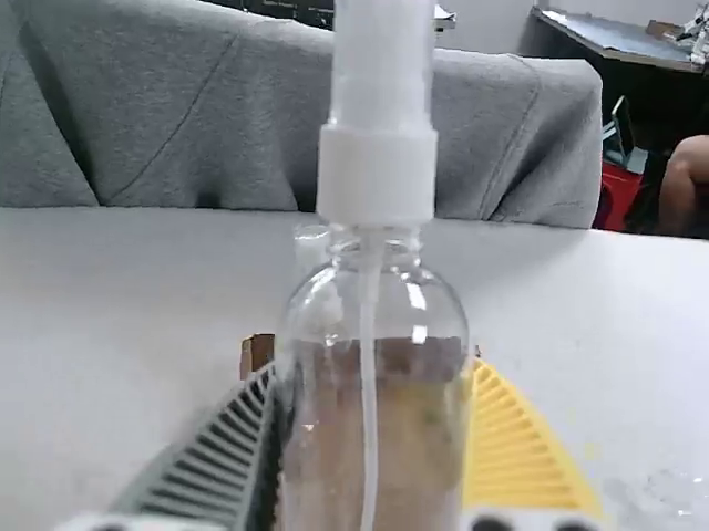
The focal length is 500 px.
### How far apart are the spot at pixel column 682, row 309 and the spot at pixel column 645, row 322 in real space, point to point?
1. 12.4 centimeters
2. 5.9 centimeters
2

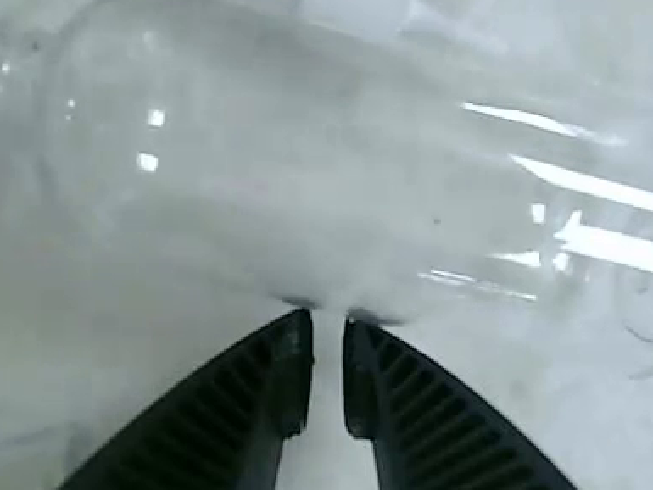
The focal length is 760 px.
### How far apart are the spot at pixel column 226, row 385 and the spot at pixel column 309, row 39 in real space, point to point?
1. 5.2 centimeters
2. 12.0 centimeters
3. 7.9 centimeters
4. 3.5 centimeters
3

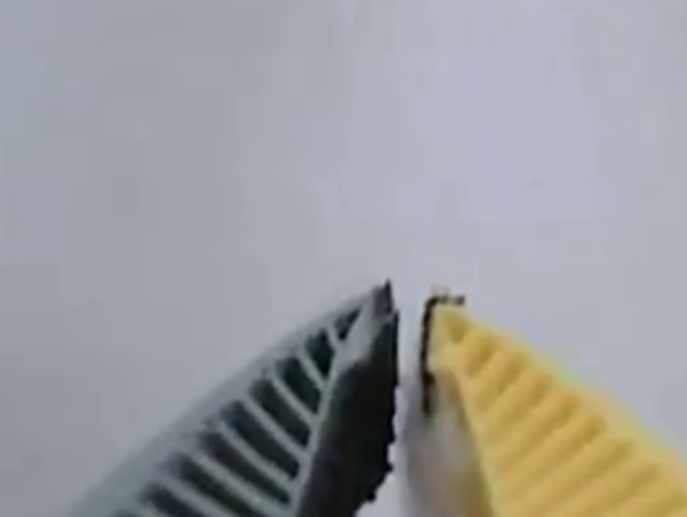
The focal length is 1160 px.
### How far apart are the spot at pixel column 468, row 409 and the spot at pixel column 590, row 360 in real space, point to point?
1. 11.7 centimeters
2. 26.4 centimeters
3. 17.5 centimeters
1

